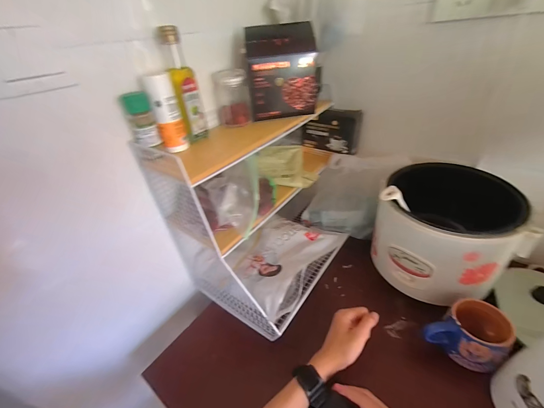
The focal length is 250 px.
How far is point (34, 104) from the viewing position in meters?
0.315

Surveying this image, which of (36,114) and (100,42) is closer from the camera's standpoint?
(36,114)

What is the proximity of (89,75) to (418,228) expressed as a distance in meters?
0.626

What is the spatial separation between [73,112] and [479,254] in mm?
698

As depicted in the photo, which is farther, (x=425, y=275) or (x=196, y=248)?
(x=196, y=248)

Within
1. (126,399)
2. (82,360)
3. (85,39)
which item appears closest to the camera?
(85,39)

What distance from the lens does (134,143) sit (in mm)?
433

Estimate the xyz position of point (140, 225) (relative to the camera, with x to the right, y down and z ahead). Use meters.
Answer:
(-0.277, 0.045, 0.524)

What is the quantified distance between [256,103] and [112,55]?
0.279 metres

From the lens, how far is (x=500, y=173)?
0.526 meters

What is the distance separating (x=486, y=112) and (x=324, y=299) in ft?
1.751

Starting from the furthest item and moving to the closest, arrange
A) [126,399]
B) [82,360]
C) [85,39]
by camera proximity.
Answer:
[126,399], [82,360], [85,39]

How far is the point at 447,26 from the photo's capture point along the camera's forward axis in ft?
1.541

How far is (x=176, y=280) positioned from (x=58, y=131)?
1.302 feet

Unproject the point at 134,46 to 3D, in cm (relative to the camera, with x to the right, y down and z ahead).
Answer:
(-23.9, -27.5, 43.3)

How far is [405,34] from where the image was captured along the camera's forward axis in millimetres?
515

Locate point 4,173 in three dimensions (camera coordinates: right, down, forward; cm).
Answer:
(-34.2, -3.8, 31.8)

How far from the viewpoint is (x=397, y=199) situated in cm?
47.5

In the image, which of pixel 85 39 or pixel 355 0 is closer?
pixel 85 39

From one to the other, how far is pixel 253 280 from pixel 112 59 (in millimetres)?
485

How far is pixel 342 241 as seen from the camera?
0.663 m

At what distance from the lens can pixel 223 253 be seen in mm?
454

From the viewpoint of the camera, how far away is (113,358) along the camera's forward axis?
572mm
